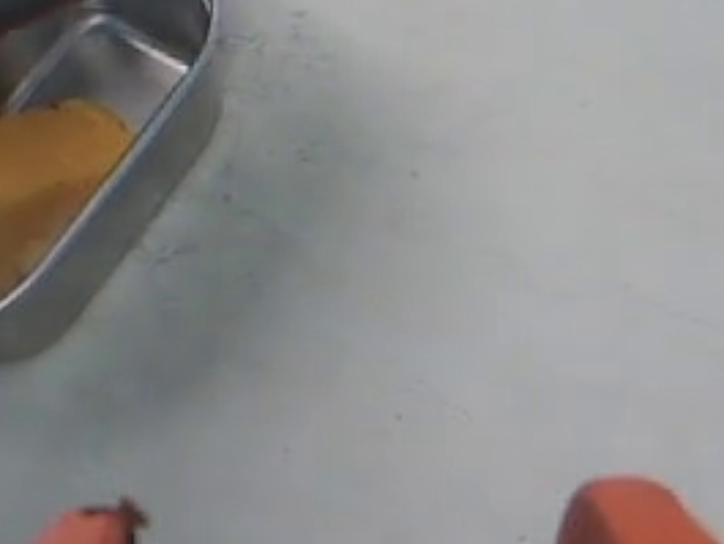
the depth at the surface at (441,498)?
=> 397 mm
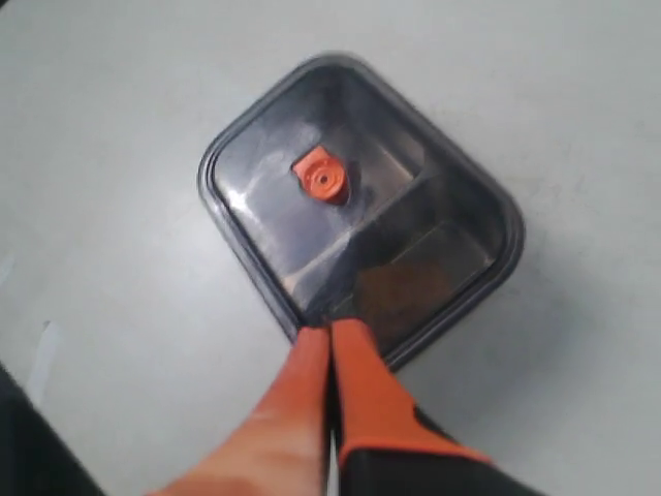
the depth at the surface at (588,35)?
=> 408 mm
